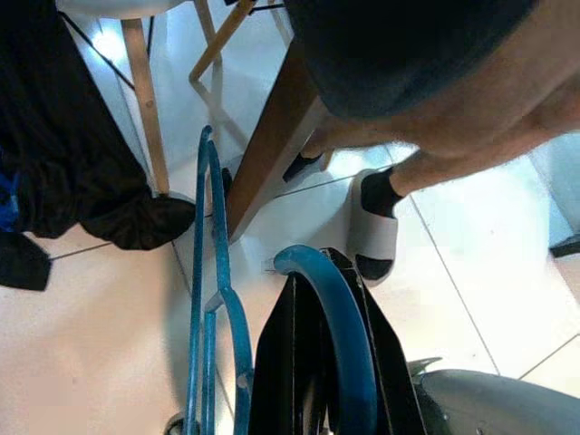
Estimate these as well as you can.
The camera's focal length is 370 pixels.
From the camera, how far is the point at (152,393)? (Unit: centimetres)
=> 60.4
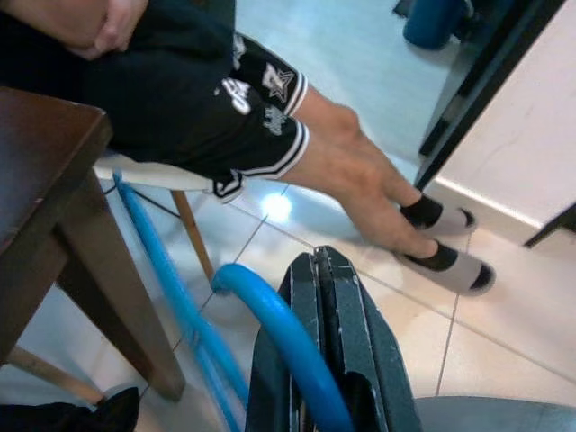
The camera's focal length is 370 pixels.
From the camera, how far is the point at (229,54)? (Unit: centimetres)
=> 55.6
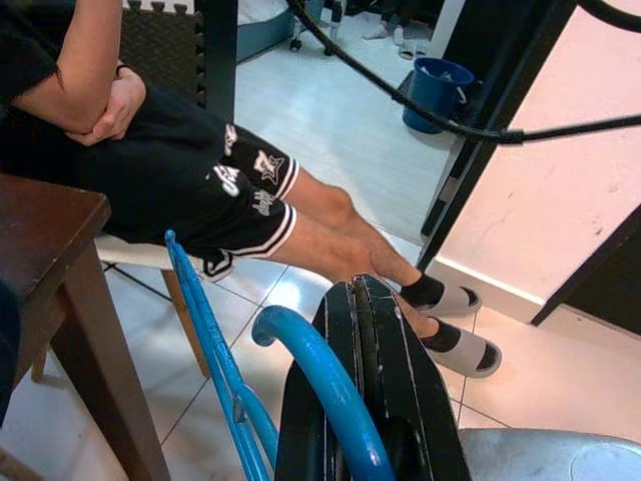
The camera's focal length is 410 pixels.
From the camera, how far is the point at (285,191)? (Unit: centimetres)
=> 79.5
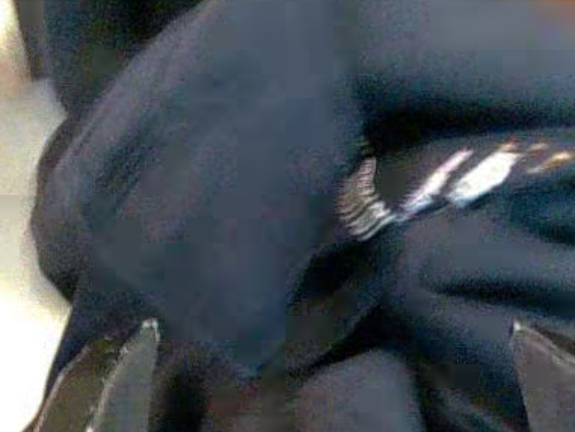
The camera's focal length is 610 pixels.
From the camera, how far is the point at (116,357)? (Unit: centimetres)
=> 8.9
